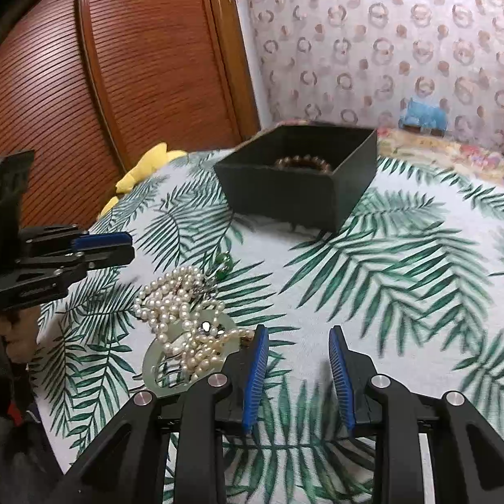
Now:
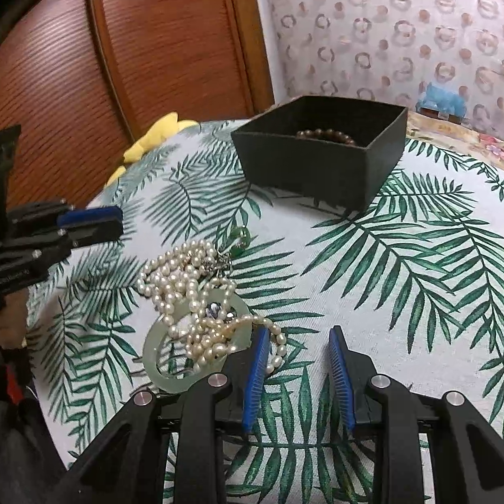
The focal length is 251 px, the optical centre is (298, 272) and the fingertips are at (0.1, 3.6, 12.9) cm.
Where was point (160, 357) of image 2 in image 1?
[158, 373]
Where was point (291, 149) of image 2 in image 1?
[268, 178]
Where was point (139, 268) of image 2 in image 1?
[134, 293]
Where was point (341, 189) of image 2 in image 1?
[314, 213]
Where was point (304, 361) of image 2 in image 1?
[283, 370]
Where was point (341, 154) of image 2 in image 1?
[313, 181]
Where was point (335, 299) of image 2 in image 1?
[310, 313]
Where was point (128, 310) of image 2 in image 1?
[125, 331]
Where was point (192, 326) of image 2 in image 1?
[186, 344]
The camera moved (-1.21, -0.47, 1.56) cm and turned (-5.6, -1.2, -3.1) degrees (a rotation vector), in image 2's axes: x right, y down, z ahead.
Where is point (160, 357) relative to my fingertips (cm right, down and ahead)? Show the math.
Same point in image 1: (158, 373)
Lens distortion: too large to triangulate
Estimated depth ≈ 13.7 cm
Right of the camera ≈ -8.9 cm
Down from the camera ≈ 5.5 cm
Offset = (right, down, depth) − fingertips = (-8.9, 5.5, 13.7) − (0.1, 3.6, 12.9) = (-9.0, 1.9, 0.8) cm
If I closed now, would that point be between the fingertips? no
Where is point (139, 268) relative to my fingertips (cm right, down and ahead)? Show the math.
Same point in image 1: (134, 293)
Lens distortion: too large to triangulate
Estimated depth ≈ 18.9 cm
Right of the camera ≈ -14.1 cm
Down from the camera ≈ -0.3 cm
Offset = (right, down, depth) − fingertips = (-14.1, -0.3, 18.9) − (0.1, 3.6, 12.9) = (-14.2, -3.9, 6.0) cm
If I closed now, would that point be between the fingertips? no
